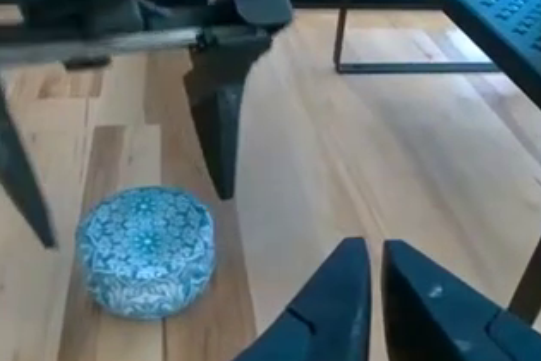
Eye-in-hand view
For a 3cm opening, is the blue patterned candle holder at pixel (145, 231) narrow enough?
no
